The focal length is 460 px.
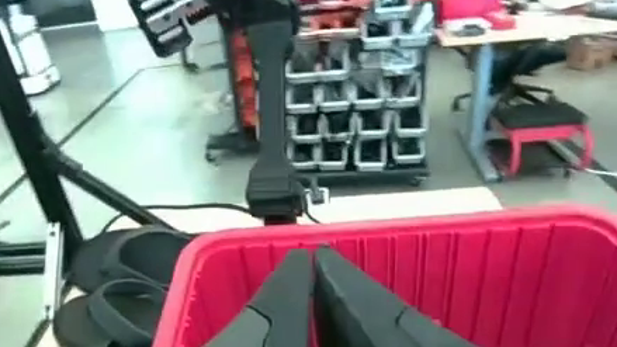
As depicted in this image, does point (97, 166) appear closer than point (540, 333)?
No

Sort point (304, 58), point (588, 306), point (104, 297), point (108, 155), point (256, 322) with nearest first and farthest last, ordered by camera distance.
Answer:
point (256, 322)
point (588, 306)
point (104, 297)
point (304, 58)
point (108, 155)

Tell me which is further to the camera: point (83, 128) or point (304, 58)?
point (83, 128)

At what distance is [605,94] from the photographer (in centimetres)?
326.6

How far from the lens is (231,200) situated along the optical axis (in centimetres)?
237.6

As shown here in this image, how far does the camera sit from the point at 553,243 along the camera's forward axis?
466 mm

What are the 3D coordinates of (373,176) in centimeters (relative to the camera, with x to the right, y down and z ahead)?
(33.2, 1.6, 242.6)

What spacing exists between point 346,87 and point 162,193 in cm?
116.0

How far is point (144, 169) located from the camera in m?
2.762

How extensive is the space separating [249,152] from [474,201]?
6.876 ft

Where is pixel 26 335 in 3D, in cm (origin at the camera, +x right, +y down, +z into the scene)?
(-111.4, 63.7, 166.0)

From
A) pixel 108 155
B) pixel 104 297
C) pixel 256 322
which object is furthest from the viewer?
pixel 108 155

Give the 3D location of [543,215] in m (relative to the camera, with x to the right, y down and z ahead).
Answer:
(0.227, 0.042, 0.463)

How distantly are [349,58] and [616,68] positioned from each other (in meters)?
2.586

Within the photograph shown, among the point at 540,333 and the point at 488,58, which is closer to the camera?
the point at 540,333

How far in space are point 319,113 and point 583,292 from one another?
1.938 m

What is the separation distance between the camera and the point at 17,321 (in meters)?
1.728

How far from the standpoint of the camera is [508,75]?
8.964ft

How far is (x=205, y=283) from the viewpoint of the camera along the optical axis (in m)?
0.457

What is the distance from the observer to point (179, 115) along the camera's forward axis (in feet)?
11.342

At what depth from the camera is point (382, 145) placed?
7.799 feet

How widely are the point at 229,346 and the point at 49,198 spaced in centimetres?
73.3

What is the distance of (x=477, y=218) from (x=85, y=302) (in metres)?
0.554
